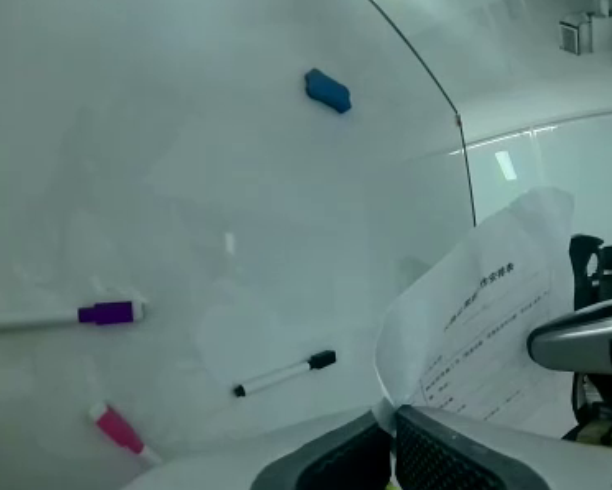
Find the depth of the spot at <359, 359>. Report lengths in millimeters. 280 millimetres
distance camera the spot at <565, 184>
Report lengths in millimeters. 1320 millimetres
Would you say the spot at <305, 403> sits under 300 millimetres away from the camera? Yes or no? yes
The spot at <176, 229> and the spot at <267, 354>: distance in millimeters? 125 millimetres
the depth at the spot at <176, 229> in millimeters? 191 millimetres
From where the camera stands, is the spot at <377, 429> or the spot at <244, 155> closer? the spot at <377, 429>
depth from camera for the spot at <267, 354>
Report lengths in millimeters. 213 millimetres
